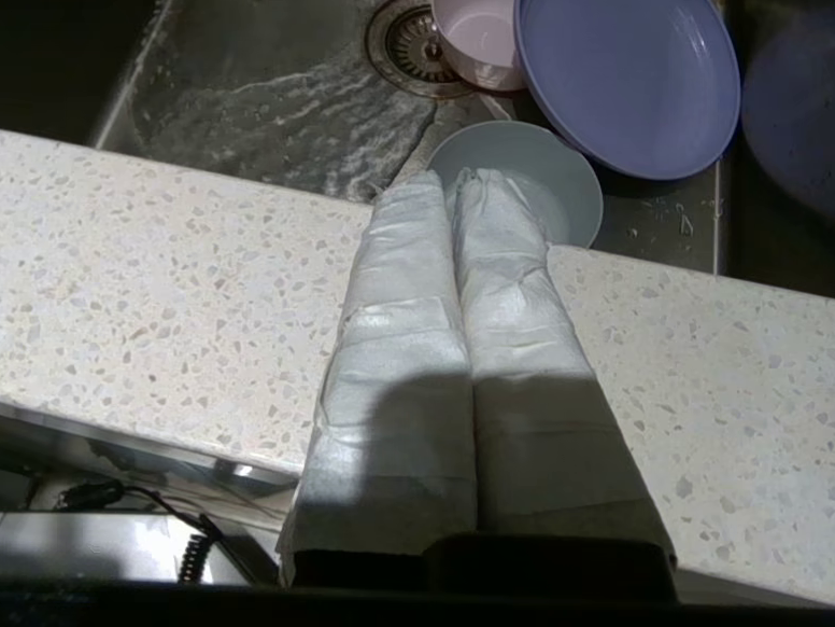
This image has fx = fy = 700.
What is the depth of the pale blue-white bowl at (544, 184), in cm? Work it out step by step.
Actual size: about 11.9 cm
Edge pixels: (447, 137), (603, 212)
Size in pixels = sqrt((603 - 447)^2 + (212 - 137)^2) = 173 px
Depth = focal length * actual size / size in pixels = 700 * 11.9 / 173 = 48.2 cm
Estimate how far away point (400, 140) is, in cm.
54.0
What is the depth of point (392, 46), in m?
0.585
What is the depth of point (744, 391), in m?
0.225
